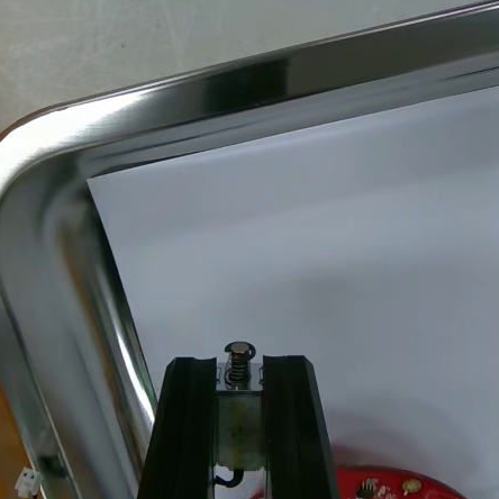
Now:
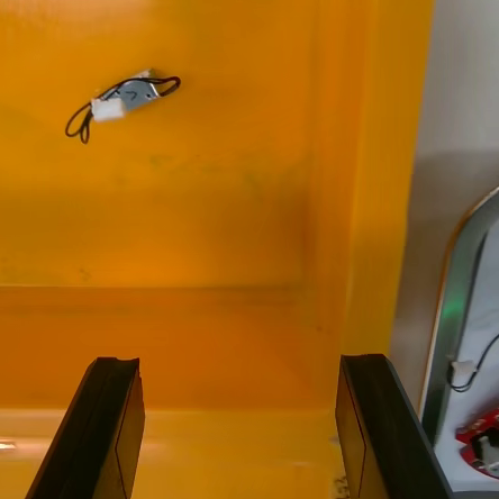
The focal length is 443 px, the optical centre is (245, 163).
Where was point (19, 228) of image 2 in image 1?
out of view
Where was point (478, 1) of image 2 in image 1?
out of view
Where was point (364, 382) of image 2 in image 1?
on the gripper
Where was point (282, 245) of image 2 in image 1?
out of view
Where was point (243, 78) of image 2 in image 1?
out of view
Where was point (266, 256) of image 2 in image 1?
out of view
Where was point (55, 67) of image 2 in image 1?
out of view
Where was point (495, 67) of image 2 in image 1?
[16, 14]
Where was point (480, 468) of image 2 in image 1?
out of view
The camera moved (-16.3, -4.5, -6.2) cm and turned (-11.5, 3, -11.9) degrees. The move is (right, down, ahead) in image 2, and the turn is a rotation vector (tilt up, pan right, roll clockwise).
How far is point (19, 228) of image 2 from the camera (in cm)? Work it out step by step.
In image 1: out of view, so can't triangulate
Estimated depth ≈ 20.8 cm
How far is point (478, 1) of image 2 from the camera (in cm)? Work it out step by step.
In image 1: out of view, so can't triangulate
Estimated depth ≈ 16.8 cm
